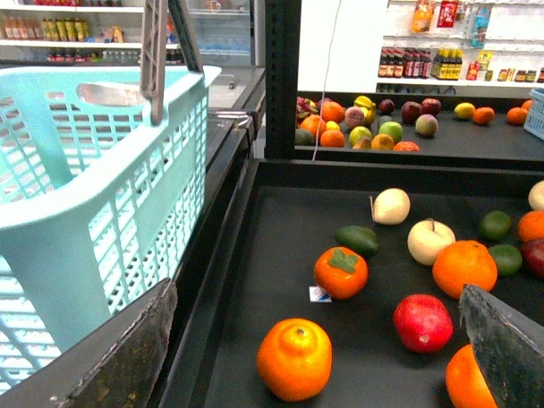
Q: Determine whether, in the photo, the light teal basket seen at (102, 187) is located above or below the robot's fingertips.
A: above
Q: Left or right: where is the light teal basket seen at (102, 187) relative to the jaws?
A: left
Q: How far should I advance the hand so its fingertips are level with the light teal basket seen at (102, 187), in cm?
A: approximately 10.1 cm
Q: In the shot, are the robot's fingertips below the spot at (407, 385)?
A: no
